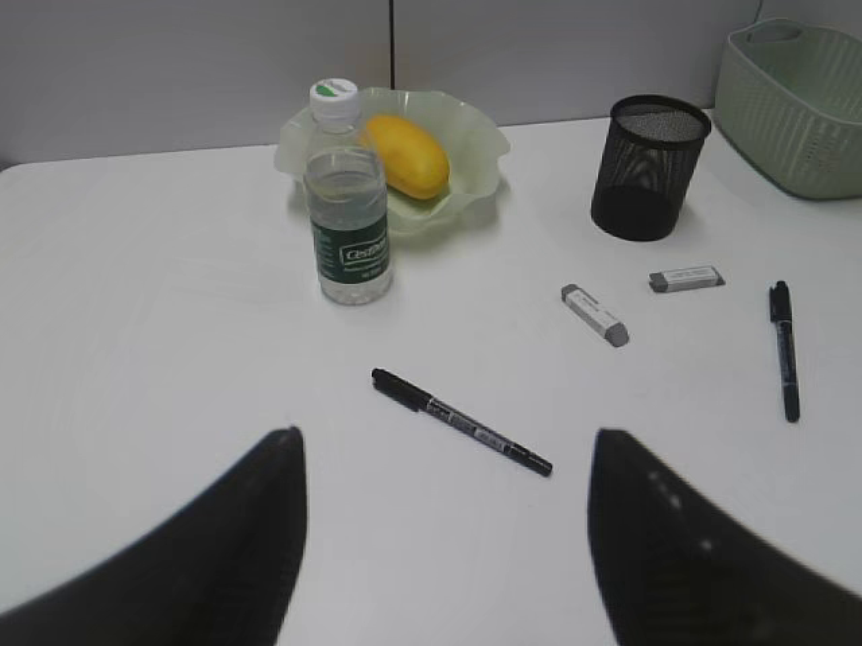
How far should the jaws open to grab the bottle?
approx. 5.7 cm

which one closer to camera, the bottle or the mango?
the bottle

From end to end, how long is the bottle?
approx. 17.2 cm

